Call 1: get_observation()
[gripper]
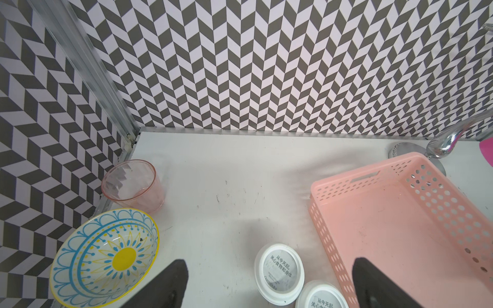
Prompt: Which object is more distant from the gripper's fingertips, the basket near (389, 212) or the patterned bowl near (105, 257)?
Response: the basket

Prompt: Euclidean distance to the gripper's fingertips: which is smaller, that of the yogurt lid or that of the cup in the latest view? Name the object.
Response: the yogurt lid

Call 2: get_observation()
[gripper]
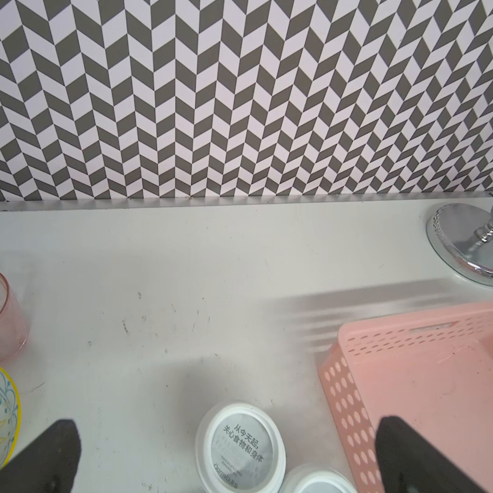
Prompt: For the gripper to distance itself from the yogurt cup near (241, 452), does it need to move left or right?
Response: left

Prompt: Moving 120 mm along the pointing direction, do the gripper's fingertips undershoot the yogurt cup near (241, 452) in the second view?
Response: no

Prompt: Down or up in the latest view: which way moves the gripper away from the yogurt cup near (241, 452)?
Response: up

